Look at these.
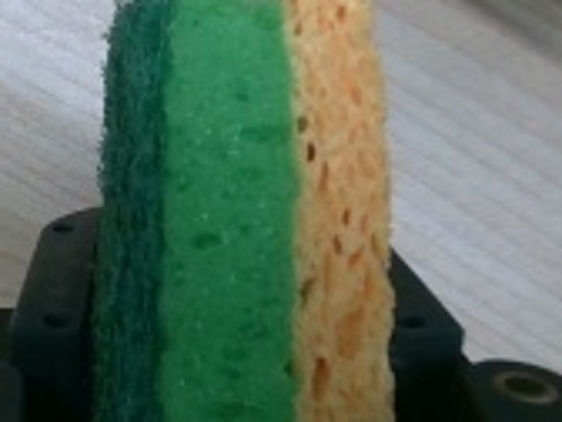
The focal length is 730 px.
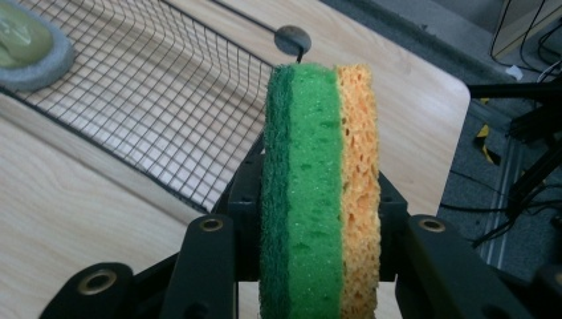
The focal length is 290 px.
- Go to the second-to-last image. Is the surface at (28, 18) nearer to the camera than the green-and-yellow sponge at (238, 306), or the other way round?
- the green-and-yellow sponge at (238, 306)
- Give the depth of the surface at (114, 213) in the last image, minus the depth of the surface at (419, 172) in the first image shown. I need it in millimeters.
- 92 millimetres
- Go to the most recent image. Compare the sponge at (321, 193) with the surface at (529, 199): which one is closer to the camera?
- the sponge at (321, 193)
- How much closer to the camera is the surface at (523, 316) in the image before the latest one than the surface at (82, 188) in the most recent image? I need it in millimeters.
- 90 millimetres
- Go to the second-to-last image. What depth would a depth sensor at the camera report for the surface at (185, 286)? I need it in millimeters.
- 63 millimetres
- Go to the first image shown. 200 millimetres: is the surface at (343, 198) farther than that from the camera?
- no
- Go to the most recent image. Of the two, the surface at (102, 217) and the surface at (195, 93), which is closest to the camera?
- the surface at (102, 217)
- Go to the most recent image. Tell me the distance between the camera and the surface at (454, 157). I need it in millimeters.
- 1131 millimetres
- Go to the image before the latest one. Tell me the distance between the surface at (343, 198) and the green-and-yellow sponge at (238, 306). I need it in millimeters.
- 14 millimetres
